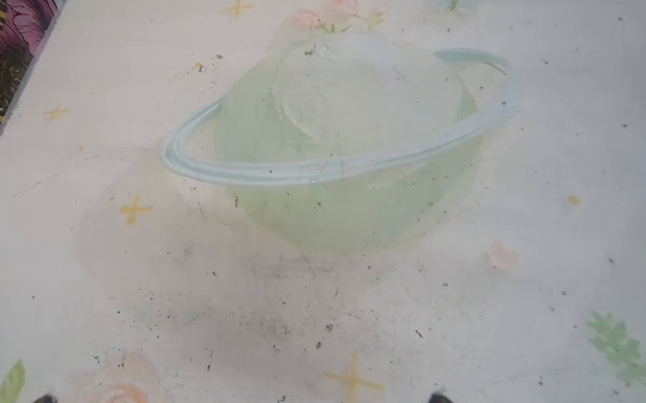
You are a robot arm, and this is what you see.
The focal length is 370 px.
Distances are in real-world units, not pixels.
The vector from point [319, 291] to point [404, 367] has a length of 6.2 cm.
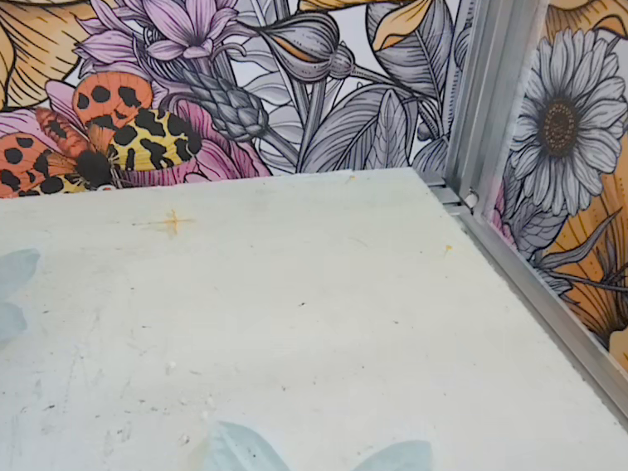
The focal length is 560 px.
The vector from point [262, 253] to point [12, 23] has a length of 20.8 cm.
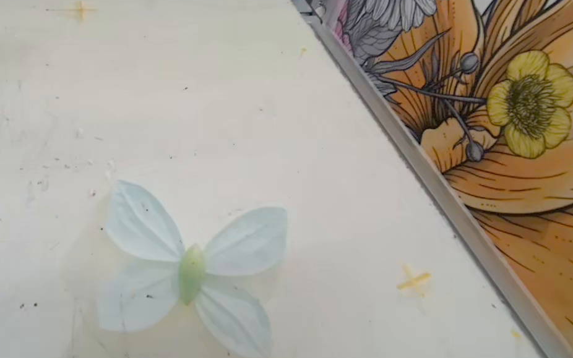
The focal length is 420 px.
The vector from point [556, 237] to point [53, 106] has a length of 34.6 cm.
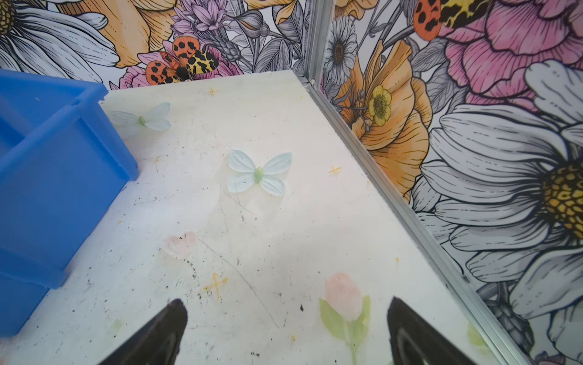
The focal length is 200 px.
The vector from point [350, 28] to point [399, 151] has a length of 25.1 cm.
